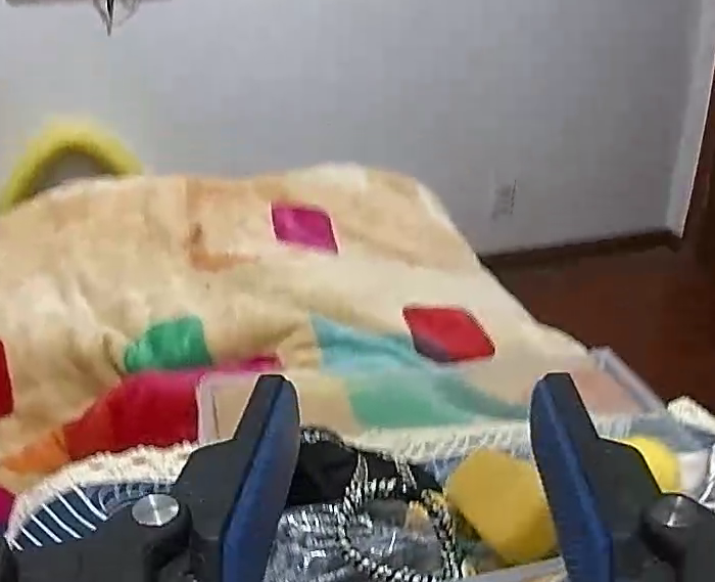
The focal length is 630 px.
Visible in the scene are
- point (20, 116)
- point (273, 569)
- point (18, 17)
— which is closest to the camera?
point (273, 569)

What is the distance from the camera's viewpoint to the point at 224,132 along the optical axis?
60.44 inches

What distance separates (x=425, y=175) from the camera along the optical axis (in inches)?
71.39

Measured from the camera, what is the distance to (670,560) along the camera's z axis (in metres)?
0.072

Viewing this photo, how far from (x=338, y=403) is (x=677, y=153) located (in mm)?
2225

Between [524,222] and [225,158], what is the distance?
1022 mm

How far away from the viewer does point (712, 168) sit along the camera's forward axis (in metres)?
2.058

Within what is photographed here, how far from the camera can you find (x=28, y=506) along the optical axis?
34.8 cm

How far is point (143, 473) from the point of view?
37.0cm

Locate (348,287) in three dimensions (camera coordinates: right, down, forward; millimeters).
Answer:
(-10, -3, 715)

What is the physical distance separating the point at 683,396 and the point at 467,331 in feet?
3.594

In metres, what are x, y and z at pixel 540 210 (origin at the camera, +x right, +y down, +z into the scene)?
(0.616, -0.269, 2.044)

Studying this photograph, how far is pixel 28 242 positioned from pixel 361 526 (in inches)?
25.83

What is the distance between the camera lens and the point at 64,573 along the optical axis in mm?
76

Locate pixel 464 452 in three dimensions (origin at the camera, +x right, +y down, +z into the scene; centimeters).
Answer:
(6.9, 10.8, 40.7)

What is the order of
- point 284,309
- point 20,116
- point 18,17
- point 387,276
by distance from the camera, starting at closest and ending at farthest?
point 284,309 < point 387,276 < point 18,17 < point 20,116

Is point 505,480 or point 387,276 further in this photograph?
point 387,276

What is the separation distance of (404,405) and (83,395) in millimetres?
354

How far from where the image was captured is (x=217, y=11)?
4.547 feet

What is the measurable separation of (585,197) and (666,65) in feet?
1.922

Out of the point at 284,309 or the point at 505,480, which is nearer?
the point at 505,480

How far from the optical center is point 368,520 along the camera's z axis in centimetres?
26.3

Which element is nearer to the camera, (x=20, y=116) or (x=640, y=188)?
(x=20, y=116)
